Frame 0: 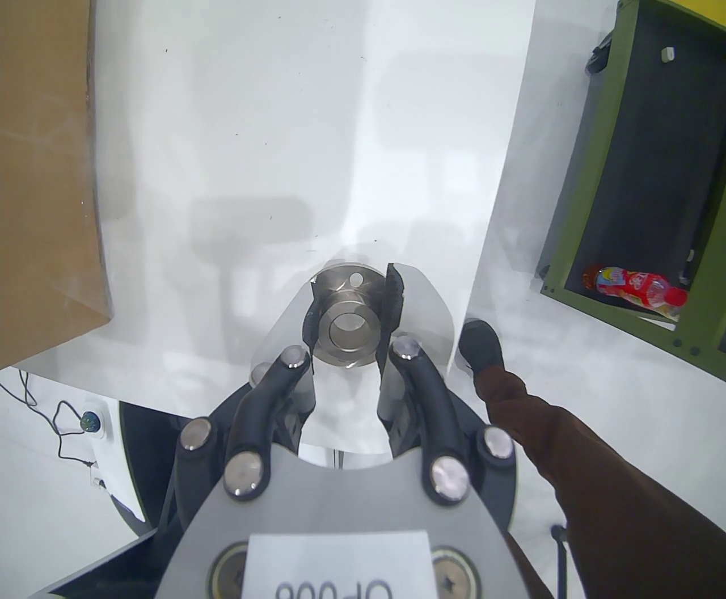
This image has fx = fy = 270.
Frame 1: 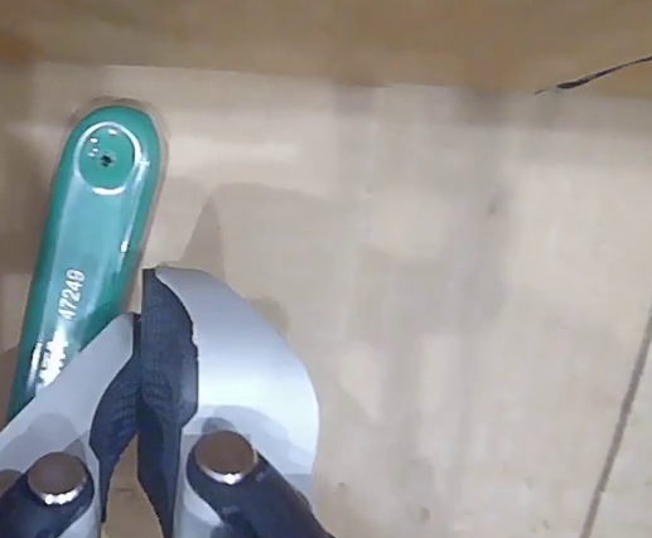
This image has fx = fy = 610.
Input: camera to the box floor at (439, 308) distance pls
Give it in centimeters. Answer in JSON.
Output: {"value_cm": 14.0}
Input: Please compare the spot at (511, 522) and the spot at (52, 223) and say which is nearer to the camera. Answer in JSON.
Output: {"value": "spot at (52, 223)"}
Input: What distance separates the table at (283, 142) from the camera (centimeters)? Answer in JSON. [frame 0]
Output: {"value_cm": 14.2}
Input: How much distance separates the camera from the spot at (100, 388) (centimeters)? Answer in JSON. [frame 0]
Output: {"value_cm": 20.0}
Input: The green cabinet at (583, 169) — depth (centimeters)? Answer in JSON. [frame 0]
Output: {"value_cm": 56.0}
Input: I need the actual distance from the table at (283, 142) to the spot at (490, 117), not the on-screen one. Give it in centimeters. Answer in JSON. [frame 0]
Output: {"value_cm": 10.6}
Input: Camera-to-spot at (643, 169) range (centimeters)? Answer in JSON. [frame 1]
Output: {"value_cm": 14.0}
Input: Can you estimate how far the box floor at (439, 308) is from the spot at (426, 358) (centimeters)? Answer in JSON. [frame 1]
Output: {"value_cm": 1.2}
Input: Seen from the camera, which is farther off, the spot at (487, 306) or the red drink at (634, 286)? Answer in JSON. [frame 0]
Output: {"value": "spot at (487, 306)"}
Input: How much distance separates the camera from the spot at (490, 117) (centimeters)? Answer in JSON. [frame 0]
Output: {"value_cm": 12.8}
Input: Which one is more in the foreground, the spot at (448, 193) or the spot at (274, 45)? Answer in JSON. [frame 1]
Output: {"value": "spot at (274, 45)"}
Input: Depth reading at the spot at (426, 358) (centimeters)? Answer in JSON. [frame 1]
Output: {"value_cm": 14.2}
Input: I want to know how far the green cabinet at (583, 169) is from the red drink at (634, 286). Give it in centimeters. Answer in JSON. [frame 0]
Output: {"value_cm": 27.6}
